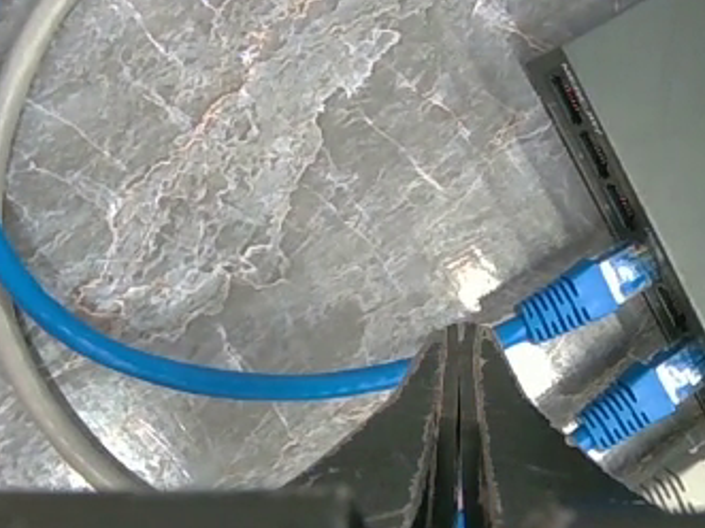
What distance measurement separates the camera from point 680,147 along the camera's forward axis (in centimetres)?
18.3

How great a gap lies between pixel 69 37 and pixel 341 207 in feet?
0.234

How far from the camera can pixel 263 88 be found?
20.0 cm

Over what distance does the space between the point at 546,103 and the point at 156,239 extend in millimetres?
101

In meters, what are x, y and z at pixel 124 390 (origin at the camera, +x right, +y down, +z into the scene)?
(-0.050, 0.028, 0.197)

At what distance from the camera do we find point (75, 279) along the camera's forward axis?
0.195 metres

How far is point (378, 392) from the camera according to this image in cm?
20.5

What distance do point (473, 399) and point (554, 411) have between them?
0.358 feet

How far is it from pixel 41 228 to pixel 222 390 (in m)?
0.053

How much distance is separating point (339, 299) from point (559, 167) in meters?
0.066

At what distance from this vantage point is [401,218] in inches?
8.09

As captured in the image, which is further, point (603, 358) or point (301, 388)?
point (603, 358)

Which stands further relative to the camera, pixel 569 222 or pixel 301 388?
pixel 569 222

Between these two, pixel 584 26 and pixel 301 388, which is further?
pixel 584 26

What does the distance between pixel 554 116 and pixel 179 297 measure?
0.102 metres

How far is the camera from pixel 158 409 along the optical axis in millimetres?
198

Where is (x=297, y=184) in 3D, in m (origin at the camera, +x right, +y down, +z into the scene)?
(-0.013, -0.019, 0.202)

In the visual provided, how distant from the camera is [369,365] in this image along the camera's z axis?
0.671ft

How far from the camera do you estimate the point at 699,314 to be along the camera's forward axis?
18.5 cm

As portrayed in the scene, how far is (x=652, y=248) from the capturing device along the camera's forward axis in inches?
7.42

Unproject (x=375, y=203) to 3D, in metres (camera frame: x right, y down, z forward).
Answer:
(0.006, -0.015, 0.205)
